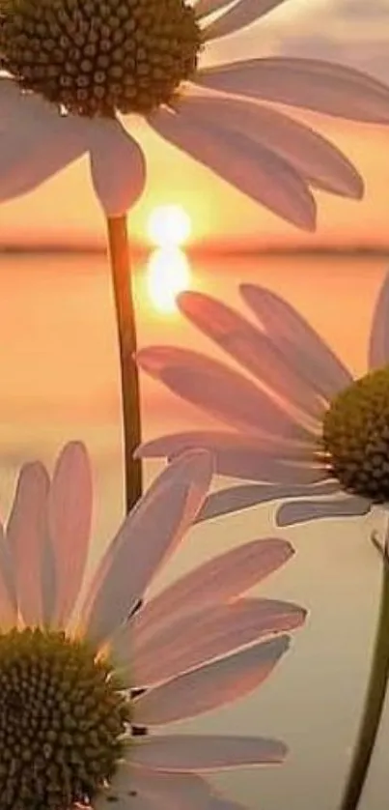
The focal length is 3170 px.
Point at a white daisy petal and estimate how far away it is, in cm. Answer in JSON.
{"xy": [147, 541], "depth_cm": 39.3}
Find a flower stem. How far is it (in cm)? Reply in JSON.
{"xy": [127, 352], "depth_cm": 41.0}
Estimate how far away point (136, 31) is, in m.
0.412
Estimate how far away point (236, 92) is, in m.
0.412
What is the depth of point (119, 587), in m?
0.400
